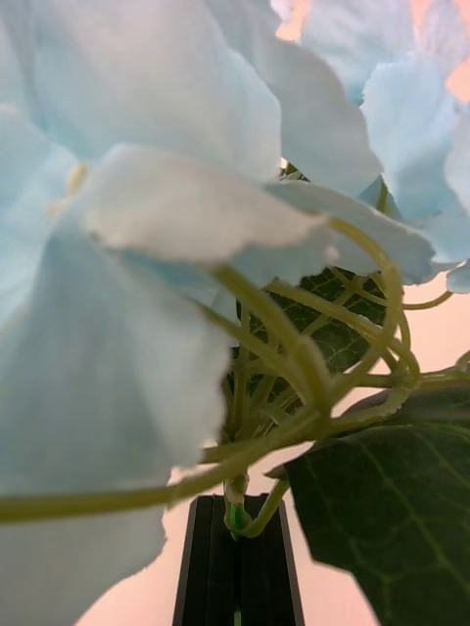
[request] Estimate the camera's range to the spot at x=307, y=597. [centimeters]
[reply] 27 cm or so.
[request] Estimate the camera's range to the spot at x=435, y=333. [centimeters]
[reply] 27 cm or so.
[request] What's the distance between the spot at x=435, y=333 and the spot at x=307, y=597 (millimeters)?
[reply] That's roughly 208 mm.
